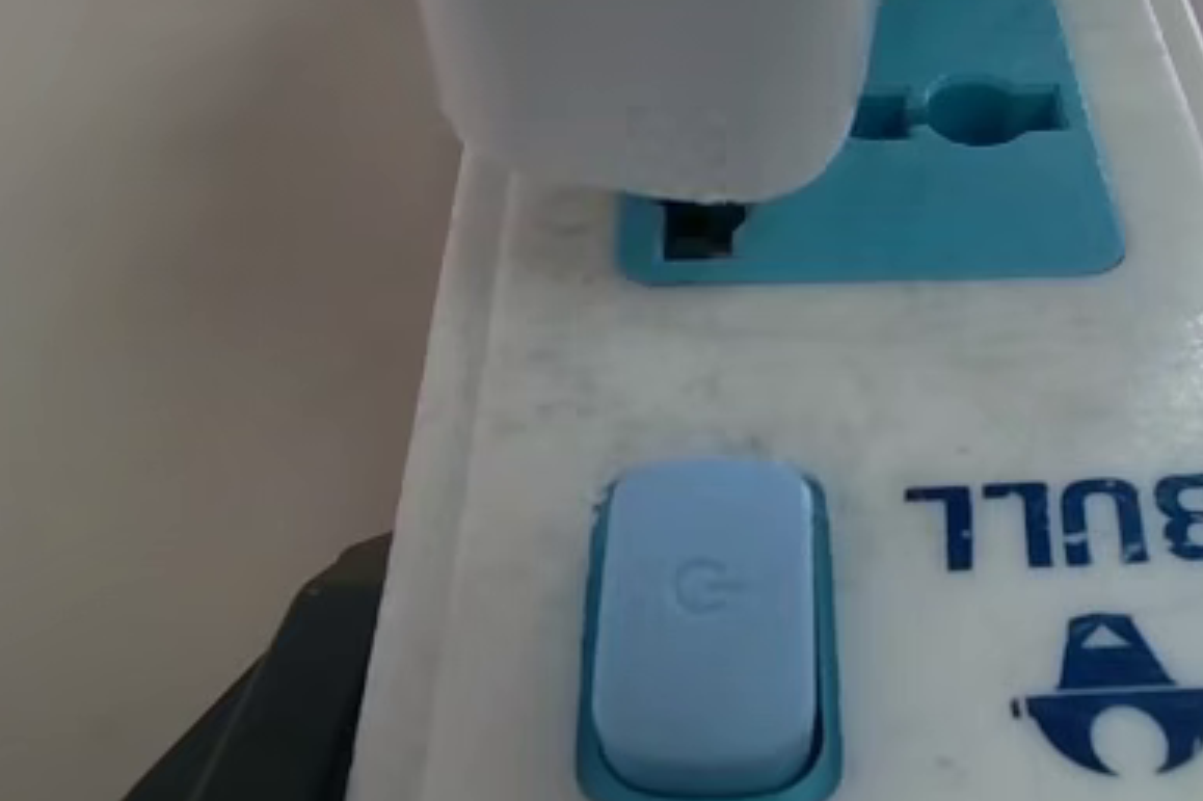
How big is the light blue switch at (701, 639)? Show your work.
Real span: about 1.8 cm
Edges: (701, 459), (701, 796)
Span in pixels = 796 - 459 = 337 px
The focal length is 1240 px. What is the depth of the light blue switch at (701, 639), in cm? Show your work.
Distance = focal length * real span / span in pixels = 1240 * 1.8 / 337 = 6.6 cm
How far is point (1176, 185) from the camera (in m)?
0.082
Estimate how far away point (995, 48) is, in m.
0.090
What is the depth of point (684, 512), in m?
0.066
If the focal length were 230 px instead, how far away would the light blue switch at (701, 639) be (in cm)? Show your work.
Distance = focal length * real span / span in pixels = 230 * 1.8 / 337 = 1.2 cm
